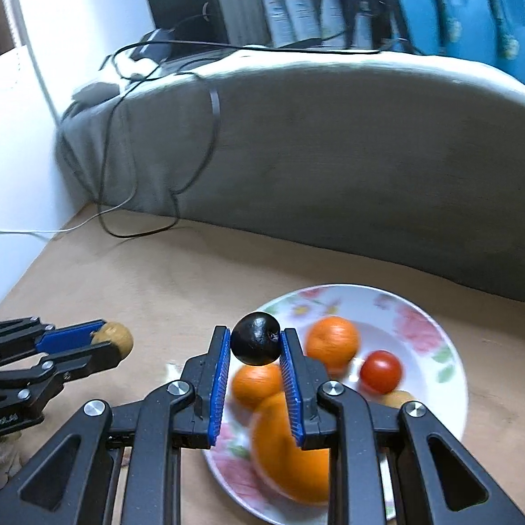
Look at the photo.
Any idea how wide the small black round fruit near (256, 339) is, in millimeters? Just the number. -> 21
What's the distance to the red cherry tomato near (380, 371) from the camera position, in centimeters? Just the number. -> 15.7
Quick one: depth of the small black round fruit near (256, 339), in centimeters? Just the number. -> 11.1
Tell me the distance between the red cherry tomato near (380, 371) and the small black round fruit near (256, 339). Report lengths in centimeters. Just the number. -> 10.1
